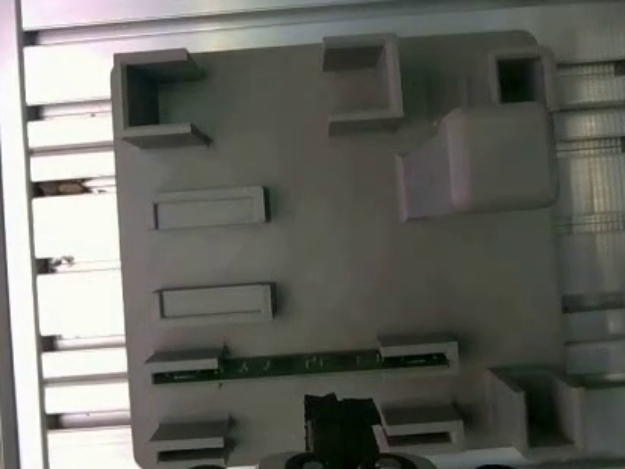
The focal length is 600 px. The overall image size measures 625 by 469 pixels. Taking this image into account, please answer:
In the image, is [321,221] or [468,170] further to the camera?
[321,221]

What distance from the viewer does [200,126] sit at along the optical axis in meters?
0.299

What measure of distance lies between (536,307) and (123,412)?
216 millimetres

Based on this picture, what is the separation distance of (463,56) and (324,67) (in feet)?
0.235

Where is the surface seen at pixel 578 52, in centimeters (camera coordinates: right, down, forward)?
(13.8, -9.4, 30.5)

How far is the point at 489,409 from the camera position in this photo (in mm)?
302

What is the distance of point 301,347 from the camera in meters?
0.302

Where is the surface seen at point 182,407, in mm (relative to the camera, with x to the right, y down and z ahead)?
(-65, 86, 302)

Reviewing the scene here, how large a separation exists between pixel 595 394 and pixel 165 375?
0.214m

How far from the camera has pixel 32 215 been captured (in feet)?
1.014

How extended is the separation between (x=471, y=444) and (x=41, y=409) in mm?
219

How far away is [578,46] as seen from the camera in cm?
30.5

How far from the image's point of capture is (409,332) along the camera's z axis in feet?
0.992

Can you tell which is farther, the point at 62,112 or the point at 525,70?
the point at 62,112

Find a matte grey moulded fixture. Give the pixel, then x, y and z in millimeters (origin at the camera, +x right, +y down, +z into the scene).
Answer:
(335, 262), at (11, 14, 300)

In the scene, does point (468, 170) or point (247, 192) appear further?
point (247, 192)

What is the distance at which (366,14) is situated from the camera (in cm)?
30.5

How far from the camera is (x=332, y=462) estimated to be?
0.393 feet
